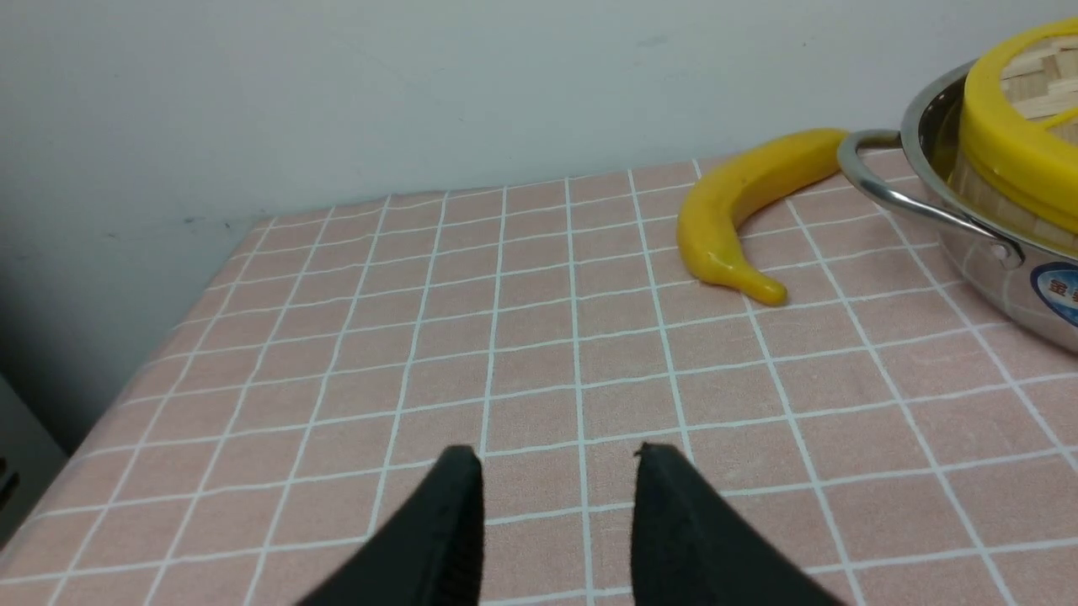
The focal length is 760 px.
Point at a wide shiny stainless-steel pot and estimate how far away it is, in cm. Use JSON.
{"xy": [1020, 270], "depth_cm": 31.2}
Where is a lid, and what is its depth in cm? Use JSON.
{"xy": [1020, 108], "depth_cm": 33.2}
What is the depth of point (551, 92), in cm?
53.6
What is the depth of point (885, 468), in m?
0.30
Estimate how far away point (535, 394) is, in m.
0.37
